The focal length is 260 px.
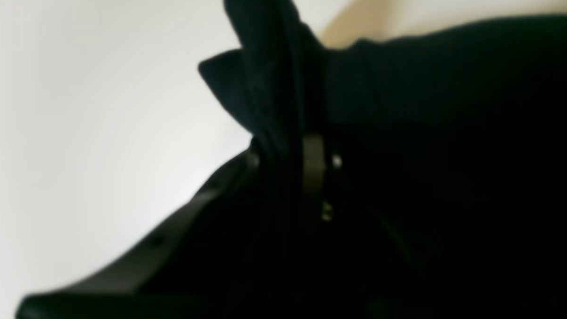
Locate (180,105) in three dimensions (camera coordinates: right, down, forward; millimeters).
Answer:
(-58, -30, 146)

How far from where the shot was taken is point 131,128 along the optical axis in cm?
15.5

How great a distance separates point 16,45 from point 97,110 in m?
0.074

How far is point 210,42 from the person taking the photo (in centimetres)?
13.7

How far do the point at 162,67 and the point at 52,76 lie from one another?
0.079 meters

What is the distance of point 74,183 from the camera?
16.9cm

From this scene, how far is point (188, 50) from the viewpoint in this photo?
0.140m

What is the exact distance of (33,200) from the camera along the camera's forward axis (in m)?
0.180

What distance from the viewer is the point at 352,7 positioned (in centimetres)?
12.4

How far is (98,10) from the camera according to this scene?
148mm

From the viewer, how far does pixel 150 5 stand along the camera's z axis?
14.1 centimetres

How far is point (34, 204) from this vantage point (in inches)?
7.10

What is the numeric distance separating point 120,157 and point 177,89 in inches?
2.31

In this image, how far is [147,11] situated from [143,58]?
0.026 metres

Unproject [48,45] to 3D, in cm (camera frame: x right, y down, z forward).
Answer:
(-14.6, -7.1, 15.9)

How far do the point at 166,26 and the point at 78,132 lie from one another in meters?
0.089

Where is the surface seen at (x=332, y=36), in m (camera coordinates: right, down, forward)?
(0.025, -0.061, 0.127)
